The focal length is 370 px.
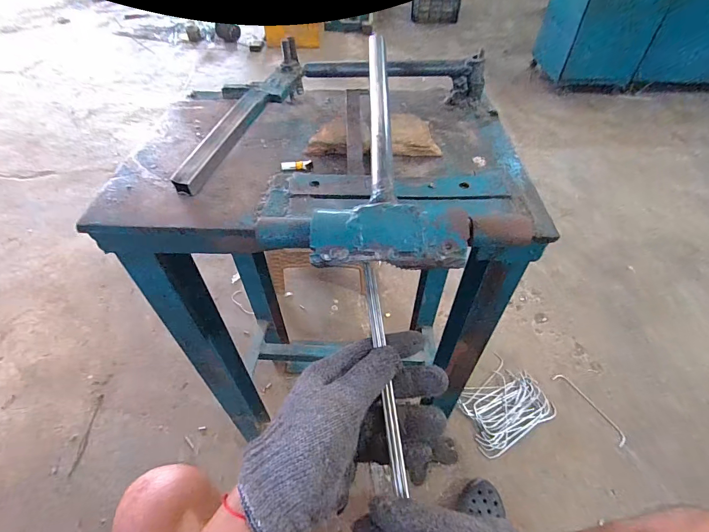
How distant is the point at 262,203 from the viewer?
34.0 centimetres

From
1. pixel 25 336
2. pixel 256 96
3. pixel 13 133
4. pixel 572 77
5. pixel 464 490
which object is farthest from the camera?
pixel 572 77

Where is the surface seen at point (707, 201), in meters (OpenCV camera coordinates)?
(1.403, -0.256, 1.453)

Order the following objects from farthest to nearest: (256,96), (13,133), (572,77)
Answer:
1. (572,77)
2. (13,133)
3. (256,96)

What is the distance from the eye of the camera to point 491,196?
0.327 m

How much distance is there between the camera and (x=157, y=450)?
855 mm

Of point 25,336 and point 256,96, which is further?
point 25,336

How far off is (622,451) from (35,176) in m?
2.102

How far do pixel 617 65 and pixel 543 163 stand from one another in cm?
64.9

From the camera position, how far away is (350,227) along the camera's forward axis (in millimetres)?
268

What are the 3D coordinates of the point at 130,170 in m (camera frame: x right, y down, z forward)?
(-0.231, -0.099, 0.378)

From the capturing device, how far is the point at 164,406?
908mm

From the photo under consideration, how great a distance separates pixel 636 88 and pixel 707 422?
1.616m

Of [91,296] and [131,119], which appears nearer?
[91,296]

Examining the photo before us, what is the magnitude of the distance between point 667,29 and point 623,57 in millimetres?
170

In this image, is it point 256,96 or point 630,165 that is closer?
point 256,96

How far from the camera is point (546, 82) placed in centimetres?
210.3

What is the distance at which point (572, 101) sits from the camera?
6.512 ft

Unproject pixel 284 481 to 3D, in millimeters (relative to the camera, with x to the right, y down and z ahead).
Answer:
(-44, 134, 227)

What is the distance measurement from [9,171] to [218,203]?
67.33 inches

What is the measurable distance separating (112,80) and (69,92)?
237 mm

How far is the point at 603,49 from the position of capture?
1.767 m

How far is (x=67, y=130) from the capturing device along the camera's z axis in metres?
1.727
